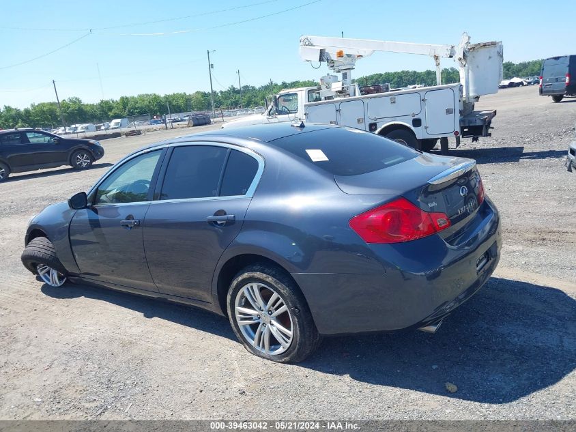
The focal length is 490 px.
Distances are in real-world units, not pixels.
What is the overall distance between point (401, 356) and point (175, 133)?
37603 mm

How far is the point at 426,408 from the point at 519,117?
20.8 metres

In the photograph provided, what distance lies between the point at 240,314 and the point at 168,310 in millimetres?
1367

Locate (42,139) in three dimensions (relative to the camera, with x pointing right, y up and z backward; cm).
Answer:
(-921, 287, -1838)

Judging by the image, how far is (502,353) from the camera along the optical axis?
11.1 ft

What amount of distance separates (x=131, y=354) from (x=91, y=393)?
53 cm

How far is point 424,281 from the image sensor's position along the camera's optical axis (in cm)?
297

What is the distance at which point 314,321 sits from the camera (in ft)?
10.9

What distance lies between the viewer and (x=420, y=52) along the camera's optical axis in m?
13.9

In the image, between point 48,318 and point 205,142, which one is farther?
point 48,318

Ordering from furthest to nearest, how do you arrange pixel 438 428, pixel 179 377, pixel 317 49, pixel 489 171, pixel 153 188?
pixel 317 49, pixel 489 171, pixel 153 188, pixel 179 377, pixel 438 428

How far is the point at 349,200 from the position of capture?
317cm

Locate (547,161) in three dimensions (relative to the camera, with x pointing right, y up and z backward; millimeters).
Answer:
(5519, 1160, -10395)

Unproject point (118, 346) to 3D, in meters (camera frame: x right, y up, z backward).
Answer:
(-1.44, -1.11, -4.15)

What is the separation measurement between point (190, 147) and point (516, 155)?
9.96 m

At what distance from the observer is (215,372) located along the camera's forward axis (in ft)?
11.8

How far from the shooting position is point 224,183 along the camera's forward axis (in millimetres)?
3828

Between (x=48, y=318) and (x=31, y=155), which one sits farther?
(x=31, y=155)

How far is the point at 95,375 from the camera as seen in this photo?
372 centimetres

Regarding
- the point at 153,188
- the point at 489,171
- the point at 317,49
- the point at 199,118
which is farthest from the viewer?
the point at 199,118

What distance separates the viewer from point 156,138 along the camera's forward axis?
36069 millimetres

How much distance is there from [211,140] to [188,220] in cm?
69

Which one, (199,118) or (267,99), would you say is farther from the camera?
(199,118)
